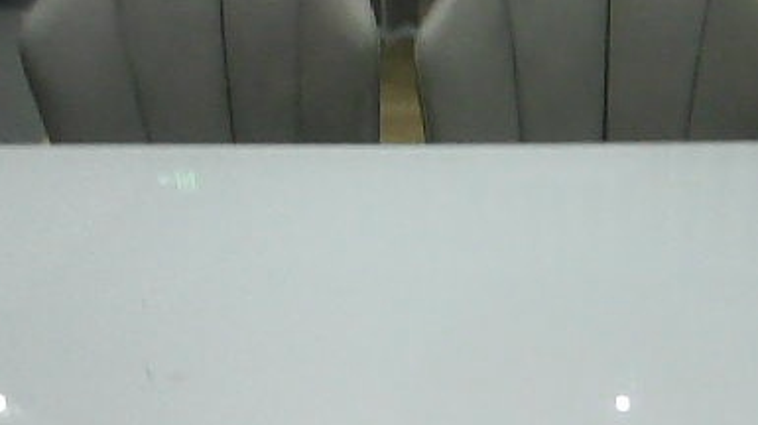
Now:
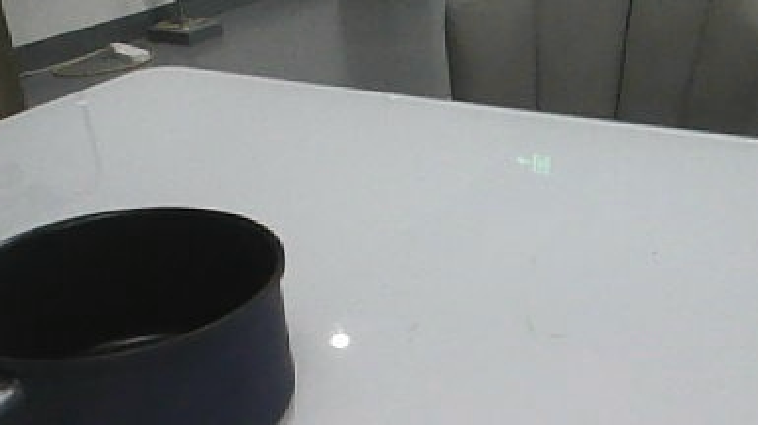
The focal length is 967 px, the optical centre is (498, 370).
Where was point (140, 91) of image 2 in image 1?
out of view
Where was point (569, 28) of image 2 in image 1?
[164, 51]
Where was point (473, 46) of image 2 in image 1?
[61, 80]
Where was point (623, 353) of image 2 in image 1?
[250, 384]
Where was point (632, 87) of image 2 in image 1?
[243, 102]
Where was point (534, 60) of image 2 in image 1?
[133, 87]
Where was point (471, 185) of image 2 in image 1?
[70, 235]
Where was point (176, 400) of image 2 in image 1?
out of view
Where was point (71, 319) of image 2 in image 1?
out of view
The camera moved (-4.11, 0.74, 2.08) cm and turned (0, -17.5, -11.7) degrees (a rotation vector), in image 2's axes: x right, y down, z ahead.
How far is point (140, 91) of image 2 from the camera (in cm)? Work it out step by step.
In image 1: out of view, so can't triangulate
Estimated depth: about 105.9 cm
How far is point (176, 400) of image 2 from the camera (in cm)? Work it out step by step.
In image 1: out of view, so can't triangulate
Estimated depth: about 45.4 cm
